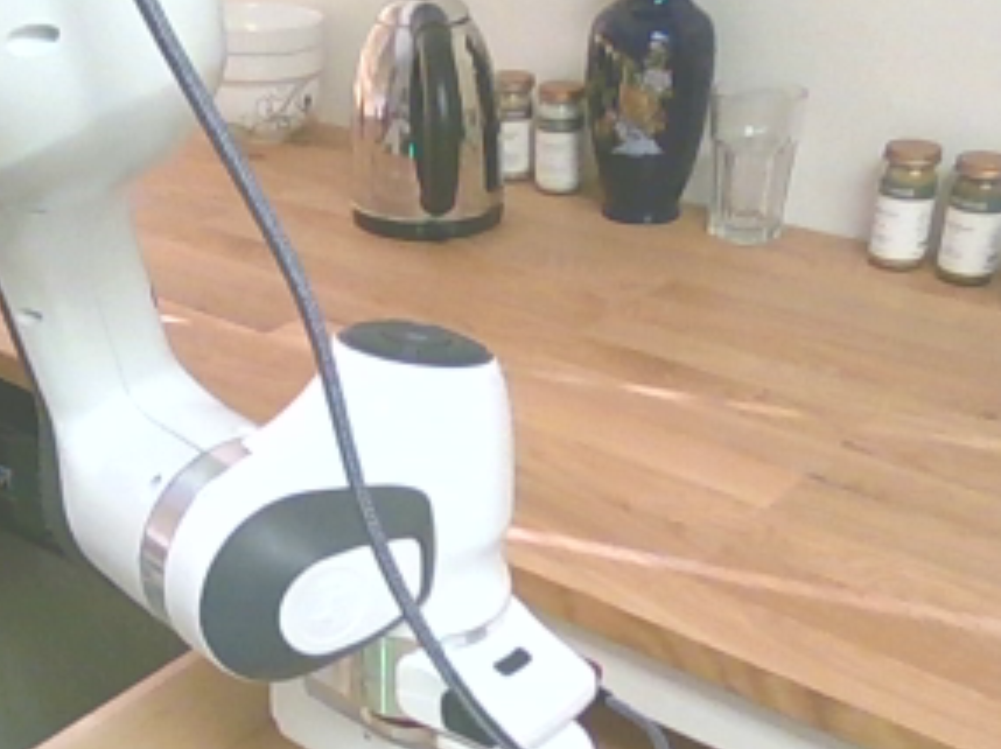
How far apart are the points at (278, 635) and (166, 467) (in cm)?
9.0
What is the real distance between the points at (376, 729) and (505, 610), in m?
0.104
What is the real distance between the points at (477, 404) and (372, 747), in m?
0.210
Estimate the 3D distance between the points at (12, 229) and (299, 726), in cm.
33.4
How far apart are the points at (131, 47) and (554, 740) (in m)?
0.358
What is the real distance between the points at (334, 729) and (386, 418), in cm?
22.0
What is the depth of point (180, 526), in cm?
55.0
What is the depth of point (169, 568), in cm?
55.3
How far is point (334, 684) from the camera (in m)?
0.714
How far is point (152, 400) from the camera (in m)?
0.609
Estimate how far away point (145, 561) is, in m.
0.568
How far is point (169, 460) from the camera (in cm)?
57.5
